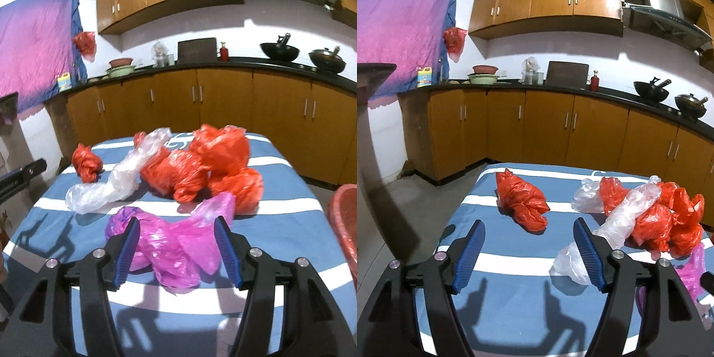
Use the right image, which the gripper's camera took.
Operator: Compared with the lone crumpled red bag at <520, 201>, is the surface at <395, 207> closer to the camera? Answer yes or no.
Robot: No
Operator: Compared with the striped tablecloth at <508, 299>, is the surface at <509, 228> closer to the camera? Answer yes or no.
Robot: No
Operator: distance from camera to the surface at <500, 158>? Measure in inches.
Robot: It's roughly 60.3 inches from the lens.
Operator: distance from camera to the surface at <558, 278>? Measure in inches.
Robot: I'd say 7.2 inches.
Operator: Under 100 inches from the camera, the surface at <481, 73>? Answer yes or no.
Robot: Yes
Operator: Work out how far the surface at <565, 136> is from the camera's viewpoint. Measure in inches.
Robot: I'd estimate 46.9 inches.
